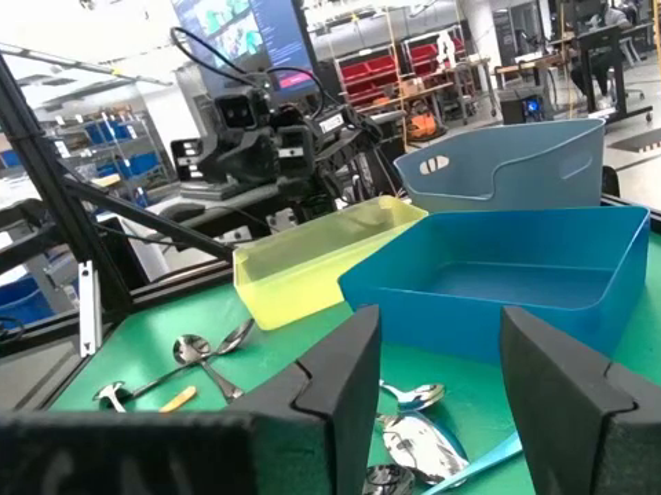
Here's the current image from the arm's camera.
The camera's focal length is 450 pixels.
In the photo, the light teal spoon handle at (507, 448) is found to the right of the gripper.
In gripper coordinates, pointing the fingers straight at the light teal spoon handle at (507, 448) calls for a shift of 64 millimeters to the right and 169 millimeters down.
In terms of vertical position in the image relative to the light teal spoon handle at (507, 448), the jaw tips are further up.
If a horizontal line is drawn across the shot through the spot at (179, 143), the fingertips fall below it.
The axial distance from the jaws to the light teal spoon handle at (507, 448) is 131 millimeters.
